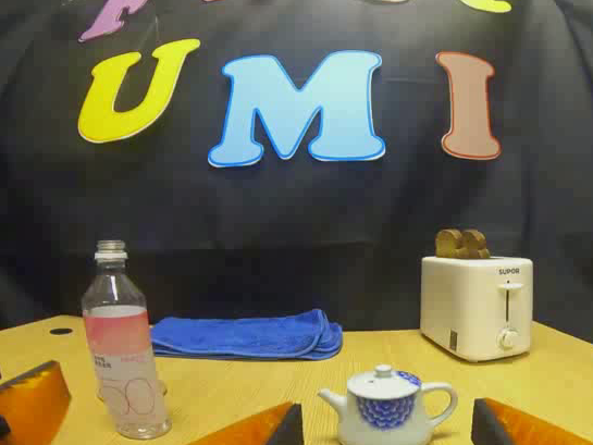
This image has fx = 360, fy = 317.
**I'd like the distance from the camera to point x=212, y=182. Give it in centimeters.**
roughly 72.5 cm

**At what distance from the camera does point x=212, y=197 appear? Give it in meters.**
roughly 0.722 m

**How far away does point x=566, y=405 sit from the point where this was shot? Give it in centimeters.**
roughly 23.5 cm

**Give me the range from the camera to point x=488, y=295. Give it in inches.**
roughly 16.2 in

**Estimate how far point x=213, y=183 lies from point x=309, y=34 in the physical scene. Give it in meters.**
roughly 0.473 m

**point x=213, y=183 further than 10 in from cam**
yep

